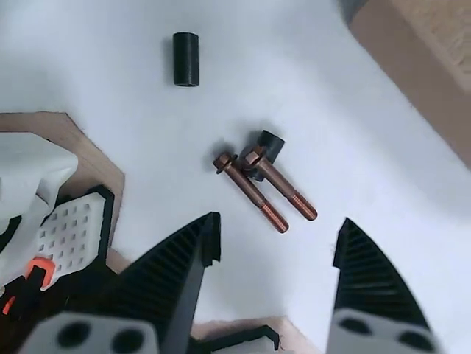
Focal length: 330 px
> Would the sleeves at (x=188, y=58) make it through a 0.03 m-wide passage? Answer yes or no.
Yes.
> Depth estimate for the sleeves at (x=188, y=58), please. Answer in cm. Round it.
Looks like 22 cm.
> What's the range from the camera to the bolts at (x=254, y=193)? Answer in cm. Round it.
The camera is 23 cm from the bolts at (x=254, y=193).
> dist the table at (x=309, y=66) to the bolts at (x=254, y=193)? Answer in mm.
About 94 mm.
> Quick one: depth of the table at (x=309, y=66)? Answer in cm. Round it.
I'd estimate 23 cm.
